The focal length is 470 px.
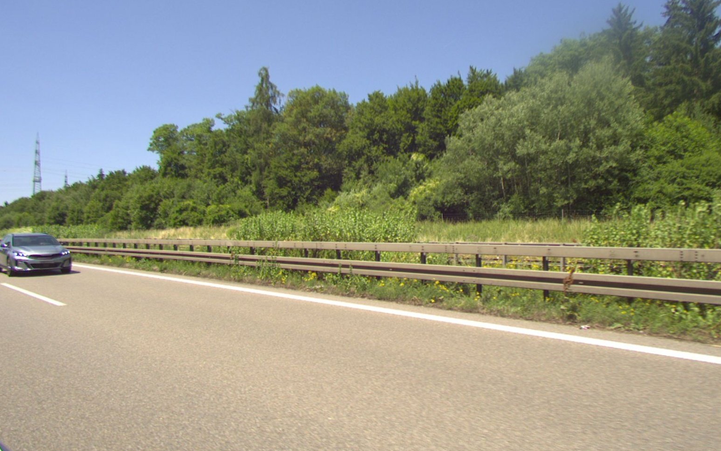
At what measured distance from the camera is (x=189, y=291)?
1186 cm

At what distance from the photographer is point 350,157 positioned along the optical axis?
76.7 meters

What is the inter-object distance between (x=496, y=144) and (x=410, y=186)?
13.9 m

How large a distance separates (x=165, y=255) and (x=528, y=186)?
96.1ft

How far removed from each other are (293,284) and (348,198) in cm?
5753

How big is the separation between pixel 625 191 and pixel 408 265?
29.2 metres

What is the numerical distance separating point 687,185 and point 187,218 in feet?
230

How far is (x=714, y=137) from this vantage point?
35.9 metres

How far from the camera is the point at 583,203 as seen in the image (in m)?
35.2

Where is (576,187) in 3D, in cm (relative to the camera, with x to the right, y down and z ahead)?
(1571, -270, 3343)

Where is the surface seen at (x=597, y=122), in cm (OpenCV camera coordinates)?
(1717, -723, 3326)

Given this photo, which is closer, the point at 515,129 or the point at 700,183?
the point at 700,183

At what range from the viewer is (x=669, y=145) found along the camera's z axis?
32.7 metres

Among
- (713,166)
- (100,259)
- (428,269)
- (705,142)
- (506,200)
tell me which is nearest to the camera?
(428,269)

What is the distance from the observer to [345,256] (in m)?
11.7

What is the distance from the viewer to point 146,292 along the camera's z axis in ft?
38.4

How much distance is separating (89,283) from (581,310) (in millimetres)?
13736

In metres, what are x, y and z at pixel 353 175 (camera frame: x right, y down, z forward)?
(-1.17, -8.07, 78.54)

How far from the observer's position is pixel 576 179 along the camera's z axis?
33.0 metres

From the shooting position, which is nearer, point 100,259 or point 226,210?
point 100,259

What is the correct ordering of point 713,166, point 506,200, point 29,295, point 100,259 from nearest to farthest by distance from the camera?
point 29,295, point 100,259, point 713,166, point 506,200

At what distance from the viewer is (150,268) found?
18.4 meters

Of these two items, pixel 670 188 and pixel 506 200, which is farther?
pixel 506 200
